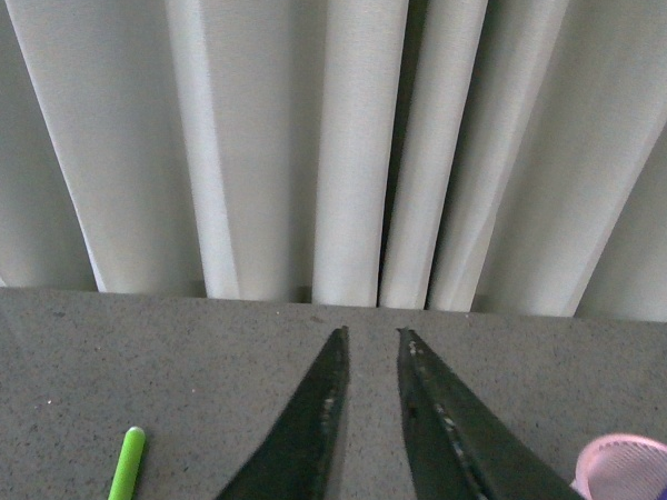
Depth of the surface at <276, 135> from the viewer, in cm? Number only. 42.2
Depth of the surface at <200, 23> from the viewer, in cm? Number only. 34.0
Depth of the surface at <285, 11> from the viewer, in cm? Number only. 36.5
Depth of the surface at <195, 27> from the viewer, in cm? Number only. 34.8
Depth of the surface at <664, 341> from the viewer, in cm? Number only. 50.8
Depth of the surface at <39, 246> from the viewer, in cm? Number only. 50.7
